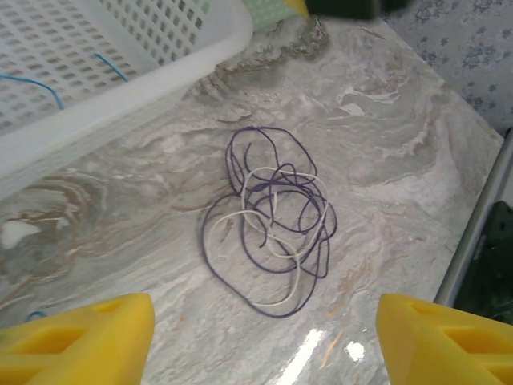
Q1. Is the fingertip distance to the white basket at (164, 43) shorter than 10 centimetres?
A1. Nope.

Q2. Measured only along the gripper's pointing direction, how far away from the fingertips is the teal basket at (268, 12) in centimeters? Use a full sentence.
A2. Moving straight along its axis, the tool tip reaches the level of the teal basket at (268, 12) after 35.0 centimetres.

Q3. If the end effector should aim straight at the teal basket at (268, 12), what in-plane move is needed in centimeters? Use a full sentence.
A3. To face the teal basket at (268, 12) head-on, the hand should translate 0.4 centimetres to the right and 10.5 centimetres up.

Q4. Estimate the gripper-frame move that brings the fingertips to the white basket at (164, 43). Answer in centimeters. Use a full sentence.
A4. The TCP reaches the white basket at (164, 43) after a tool-frame translation of 8.9 centimetres to the left, 7.2 centimetres up and 23.6 centimetres forward.

